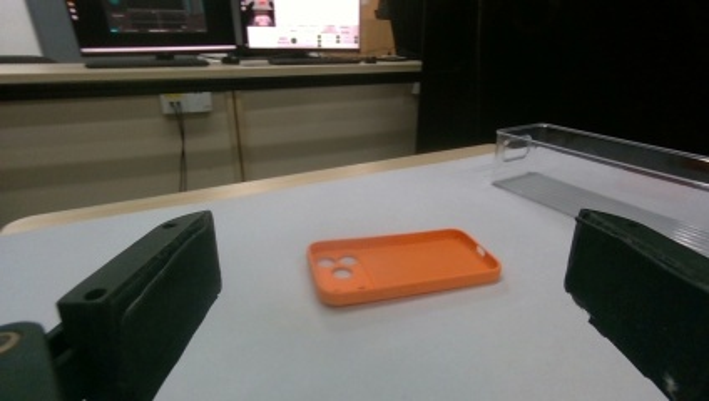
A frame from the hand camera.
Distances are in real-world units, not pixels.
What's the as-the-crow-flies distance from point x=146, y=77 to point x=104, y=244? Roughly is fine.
827 millimeters.
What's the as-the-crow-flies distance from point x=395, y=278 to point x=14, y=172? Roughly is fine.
1436 millimeters.
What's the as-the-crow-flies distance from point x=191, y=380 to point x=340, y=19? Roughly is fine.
1900 millimeters.
